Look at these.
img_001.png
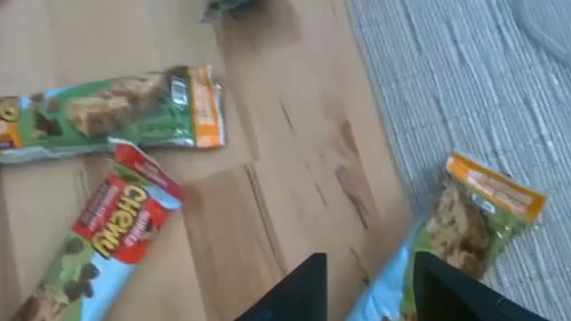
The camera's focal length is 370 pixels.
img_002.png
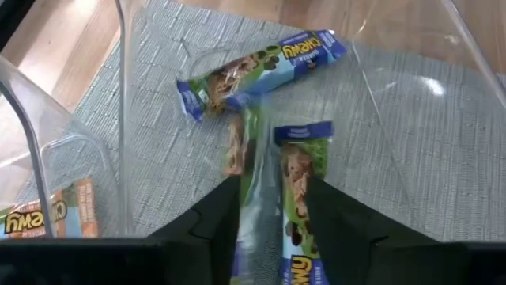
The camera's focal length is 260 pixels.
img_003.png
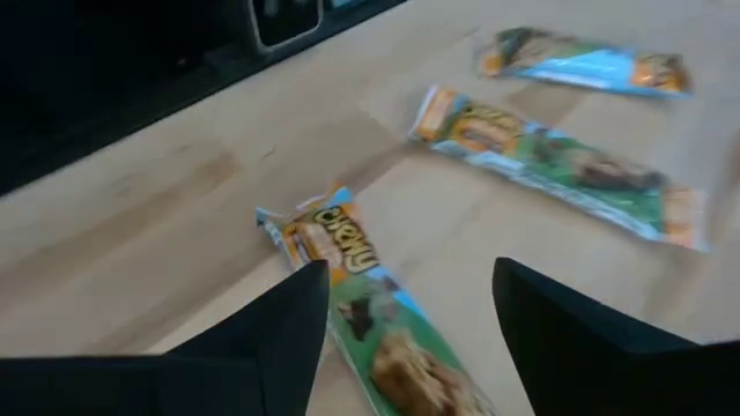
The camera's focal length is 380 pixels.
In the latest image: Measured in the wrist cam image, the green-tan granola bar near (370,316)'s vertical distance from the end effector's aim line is 0.9 inches down.
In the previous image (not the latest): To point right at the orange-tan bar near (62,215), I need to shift 5.3 inches to the left and 1.7 inches down.
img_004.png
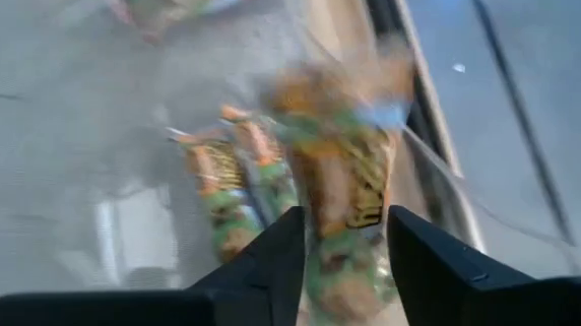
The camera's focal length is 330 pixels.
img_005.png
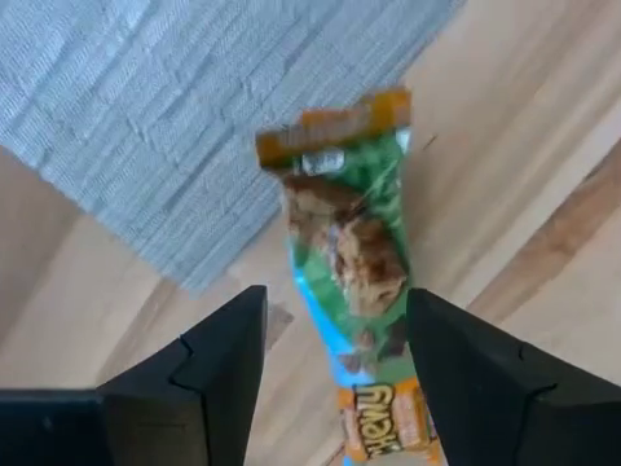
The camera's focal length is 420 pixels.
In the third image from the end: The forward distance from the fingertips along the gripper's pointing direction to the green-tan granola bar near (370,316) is 0.4 inches.
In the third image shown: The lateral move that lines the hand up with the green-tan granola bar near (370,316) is 0.5 inches to the left.
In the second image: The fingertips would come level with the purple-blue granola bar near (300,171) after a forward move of 1.9 inches.
